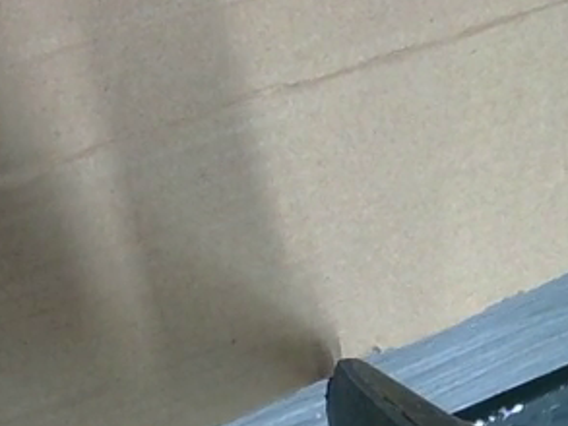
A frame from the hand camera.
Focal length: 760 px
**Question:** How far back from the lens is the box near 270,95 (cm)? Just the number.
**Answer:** 13.7

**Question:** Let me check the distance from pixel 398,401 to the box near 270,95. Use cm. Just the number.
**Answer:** 5.6

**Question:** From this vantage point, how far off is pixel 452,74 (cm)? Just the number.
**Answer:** 15.3

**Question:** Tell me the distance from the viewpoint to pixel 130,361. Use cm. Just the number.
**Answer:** 13.2

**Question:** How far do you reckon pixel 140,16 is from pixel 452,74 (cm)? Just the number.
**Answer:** 6.2

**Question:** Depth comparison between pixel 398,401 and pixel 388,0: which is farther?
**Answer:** pixel 388,0

